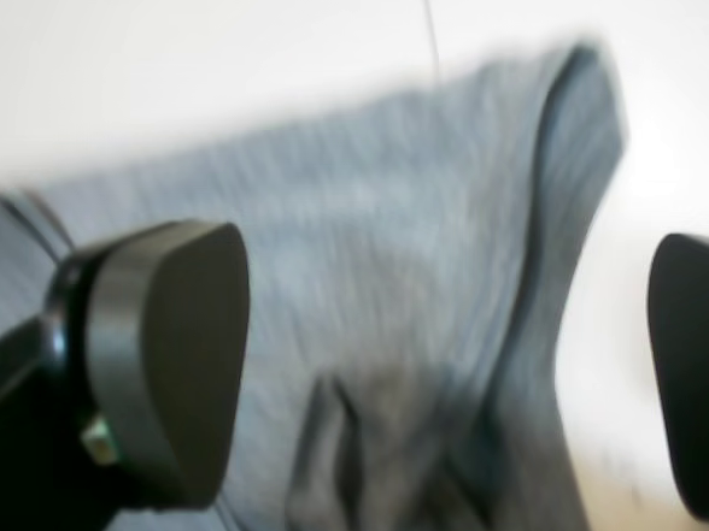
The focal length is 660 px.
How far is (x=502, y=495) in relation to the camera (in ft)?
0.62

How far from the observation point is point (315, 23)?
232 millimetres

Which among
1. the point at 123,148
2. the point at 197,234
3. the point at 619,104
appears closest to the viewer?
the point at 197,234

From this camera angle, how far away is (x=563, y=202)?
187 millimetres

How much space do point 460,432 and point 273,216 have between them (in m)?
0.10

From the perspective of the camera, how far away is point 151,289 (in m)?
0.08

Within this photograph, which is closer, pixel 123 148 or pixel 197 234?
pixel 197 234

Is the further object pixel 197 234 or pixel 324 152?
pixel 324 152

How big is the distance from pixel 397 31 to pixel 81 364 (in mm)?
171

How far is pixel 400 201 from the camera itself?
0.697ft

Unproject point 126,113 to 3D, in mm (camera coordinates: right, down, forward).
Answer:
(-84, -56, 268)

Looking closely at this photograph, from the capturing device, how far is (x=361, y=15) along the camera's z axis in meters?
0.22

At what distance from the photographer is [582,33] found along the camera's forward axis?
191 mm

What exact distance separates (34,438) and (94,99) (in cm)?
22.7

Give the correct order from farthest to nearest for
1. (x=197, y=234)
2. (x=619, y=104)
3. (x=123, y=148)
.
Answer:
(x=123, y=148) → (x=619, y=104) → (x=197, y=234)

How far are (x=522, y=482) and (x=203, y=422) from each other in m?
0.13

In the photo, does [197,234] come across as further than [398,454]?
No

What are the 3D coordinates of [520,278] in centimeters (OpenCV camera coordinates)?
(4.9, 0.4, 19.1)

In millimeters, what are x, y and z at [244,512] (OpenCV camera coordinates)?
(-38, 86, 230)

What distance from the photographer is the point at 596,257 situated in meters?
0.18

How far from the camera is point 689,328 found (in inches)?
3.29

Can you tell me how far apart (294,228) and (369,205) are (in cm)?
2.8

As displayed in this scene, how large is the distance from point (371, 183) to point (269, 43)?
0.06 m
